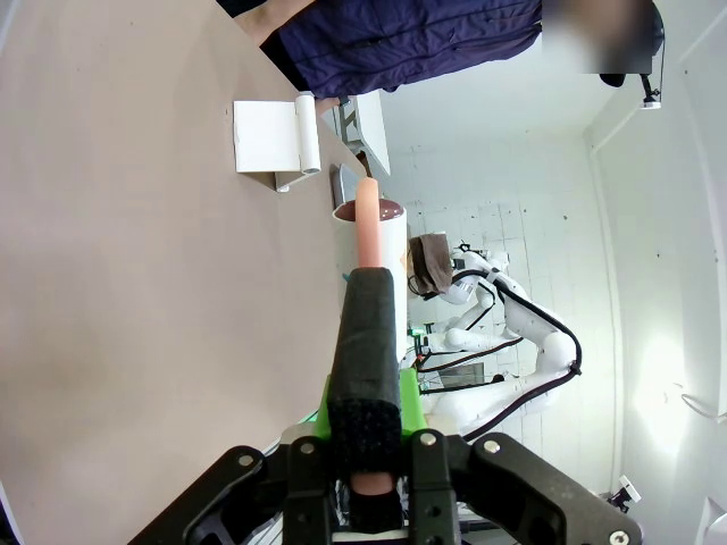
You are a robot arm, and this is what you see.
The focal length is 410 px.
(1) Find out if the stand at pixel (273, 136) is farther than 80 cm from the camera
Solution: No.
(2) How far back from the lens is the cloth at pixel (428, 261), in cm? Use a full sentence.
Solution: The z-distance from the camera to the cloth at pixel (428, 261) is 100.1 cm.
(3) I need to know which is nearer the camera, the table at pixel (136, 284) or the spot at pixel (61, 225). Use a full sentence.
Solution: Between the table at pixel (136, 284) and the spot at pixel (61, 225), the one more in the foreground is the spot at pixel (61, 225).
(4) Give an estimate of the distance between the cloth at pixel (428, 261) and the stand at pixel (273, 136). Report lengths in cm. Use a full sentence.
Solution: The cloth at pixel (428, 261) and the stand at pixel (273, 136) sit about 57.6 cm from each other.
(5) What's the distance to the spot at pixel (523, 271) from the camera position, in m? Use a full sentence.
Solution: The spot at pixel (523, 271) has a depth from the camera of 3.893 m.
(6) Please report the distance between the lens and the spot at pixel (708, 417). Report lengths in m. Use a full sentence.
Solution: The spot at pixel (708, 417) has a depth from the camera of 1.757 m.
